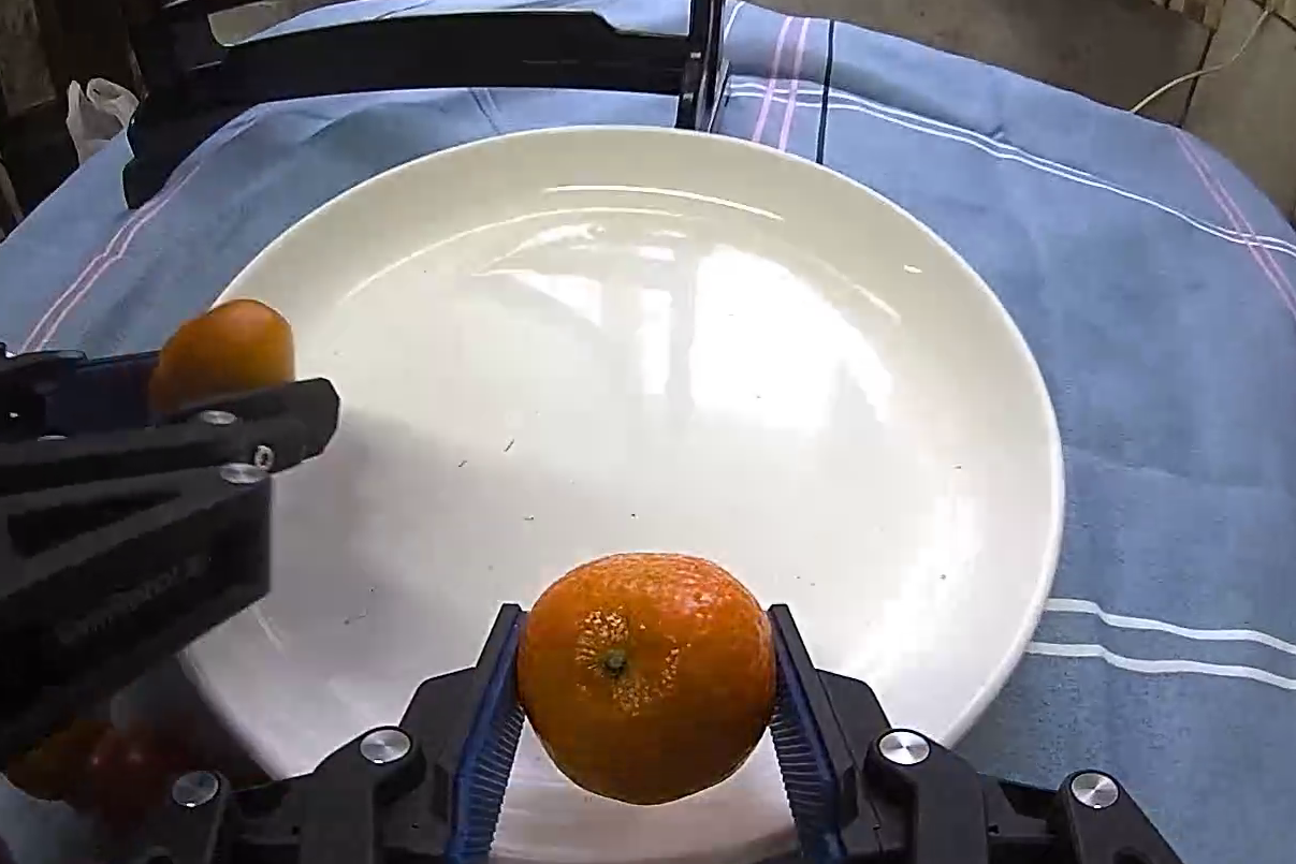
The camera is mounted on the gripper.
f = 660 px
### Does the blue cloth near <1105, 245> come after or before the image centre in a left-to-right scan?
After.

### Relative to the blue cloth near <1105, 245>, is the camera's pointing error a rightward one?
No.

